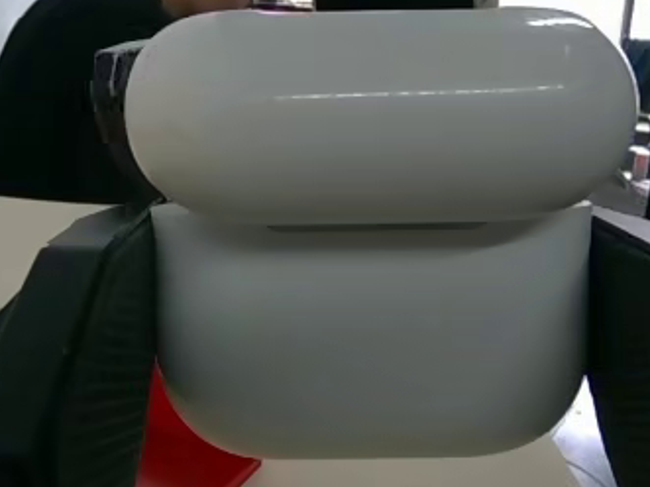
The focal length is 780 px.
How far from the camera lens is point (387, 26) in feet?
0.265

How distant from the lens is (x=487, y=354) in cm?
8.6

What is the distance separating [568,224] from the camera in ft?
0.282

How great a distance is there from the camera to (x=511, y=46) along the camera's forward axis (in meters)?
0.079

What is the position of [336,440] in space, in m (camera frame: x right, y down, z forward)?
(0.001, 0.022, 0.090)

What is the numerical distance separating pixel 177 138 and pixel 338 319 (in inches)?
1.03

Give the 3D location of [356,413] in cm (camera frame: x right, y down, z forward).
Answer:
(0.3, 1.9, 8.9)

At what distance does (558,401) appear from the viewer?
89 mm

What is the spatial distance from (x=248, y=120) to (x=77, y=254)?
0.022 m

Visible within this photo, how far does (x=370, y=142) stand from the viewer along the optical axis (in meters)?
0.077

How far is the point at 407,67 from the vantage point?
0.078 metres

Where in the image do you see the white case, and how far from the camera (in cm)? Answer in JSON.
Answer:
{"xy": [374, 260], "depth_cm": 8.5}

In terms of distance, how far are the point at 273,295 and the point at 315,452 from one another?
20 millimetres

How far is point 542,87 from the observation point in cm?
7.7

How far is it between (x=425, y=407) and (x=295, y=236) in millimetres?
24
